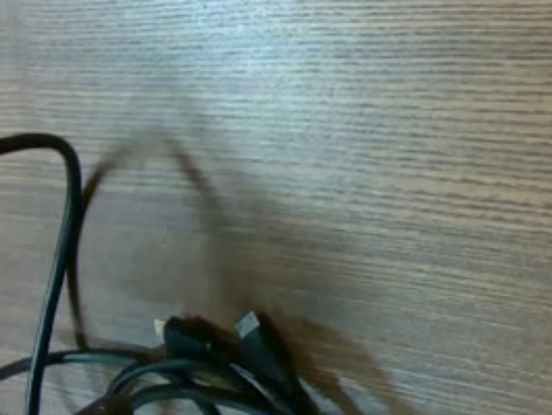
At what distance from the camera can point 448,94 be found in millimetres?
209

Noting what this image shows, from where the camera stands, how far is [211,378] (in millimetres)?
271

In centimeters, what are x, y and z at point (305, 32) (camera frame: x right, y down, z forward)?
(1.1, -6.0, 23.2)

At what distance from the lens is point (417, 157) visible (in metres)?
0.218

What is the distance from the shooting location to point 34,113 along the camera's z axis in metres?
0.306

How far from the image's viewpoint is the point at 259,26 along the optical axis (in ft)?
0.790

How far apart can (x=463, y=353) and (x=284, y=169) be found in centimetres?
8.9

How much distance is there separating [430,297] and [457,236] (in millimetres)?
24

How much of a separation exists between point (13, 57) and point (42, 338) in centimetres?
12.2

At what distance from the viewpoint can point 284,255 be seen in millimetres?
252

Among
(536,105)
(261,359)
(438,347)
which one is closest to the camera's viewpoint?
(536,105)

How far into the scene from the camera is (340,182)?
0.769 ft

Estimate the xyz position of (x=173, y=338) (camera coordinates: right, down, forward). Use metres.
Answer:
(-0.038, 0.051, 0.274)

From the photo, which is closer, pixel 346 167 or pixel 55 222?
pixel 346 167

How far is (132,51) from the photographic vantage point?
0.273 m

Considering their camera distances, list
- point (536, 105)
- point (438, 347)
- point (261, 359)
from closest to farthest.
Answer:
point (536, 105)
point (438, 347)
point (261, 359)

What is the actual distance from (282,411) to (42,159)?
5.87 inches

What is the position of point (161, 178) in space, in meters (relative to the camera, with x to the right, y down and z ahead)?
(-0.043, -0.012, 0.275)

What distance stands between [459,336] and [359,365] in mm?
41

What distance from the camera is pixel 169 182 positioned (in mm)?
274

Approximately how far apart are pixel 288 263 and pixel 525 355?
0.090 metres

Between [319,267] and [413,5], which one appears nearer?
[413,5]
